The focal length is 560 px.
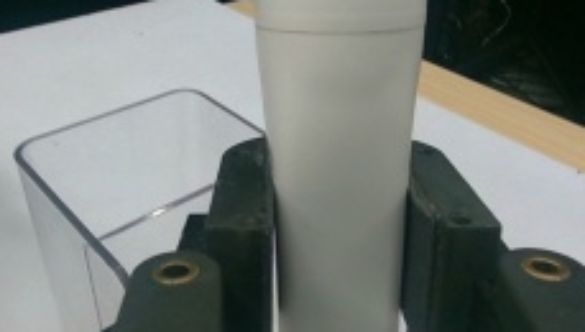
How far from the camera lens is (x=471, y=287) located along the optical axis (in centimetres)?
7.7

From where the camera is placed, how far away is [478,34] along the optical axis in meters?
1.992

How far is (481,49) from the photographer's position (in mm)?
2000

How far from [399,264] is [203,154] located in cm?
11.9

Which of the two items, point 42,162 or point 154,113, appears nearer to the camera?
point 42,162

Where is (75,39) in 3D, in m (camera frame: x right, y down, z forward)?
(-0.186, -0.108, 0.468)

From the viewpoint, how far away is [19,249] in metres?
0.260

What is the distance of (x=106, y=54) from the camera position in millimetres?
446

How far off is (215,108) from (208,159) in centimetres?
2.1

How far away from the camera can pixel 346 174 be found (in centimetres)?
8.2

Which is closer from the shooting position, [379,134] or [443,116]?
[379,134]

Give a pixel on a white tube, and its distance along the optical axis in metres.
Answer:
[341,164], 0.081 metres

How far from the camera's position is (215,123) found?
187mm

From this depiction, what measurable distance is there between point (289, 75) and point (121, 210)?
0.118 metres

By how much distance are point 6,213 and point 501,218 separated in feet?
0.857

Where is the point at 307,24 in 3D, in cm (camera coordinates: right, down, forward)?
(0.2, -1.9, 7.5)

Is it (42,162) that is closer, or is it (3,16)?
(42,162)

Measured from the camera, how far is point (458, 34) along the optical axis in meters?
2.048
